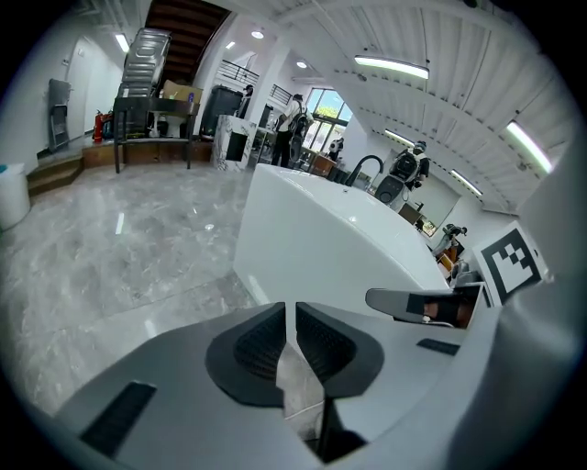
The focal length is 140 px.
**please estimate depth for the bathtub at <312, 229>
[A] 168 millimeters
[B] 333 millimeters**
[B] 333 millimeters

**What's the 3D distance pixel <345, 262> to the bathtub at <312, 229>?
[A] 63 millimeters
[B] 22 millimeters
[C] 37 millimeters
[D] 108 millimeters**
[D] 108 millimeters

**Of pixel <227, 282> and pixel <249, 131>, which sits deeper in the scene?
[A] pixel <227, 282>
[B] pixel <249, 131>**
[B] pixel <249, 131>

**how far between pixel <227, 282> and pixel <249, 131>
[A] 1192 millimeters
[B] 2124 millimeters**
[B] 2124 millimeters

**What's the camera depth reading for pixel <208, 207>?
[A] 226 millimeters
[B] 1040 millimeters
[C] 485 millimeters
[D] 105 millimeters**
[B] 1040 millimeters

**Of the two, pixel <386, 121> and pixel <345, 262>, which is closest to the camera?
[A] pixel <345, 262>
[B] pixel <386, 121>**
[A] pixel <345, 262>

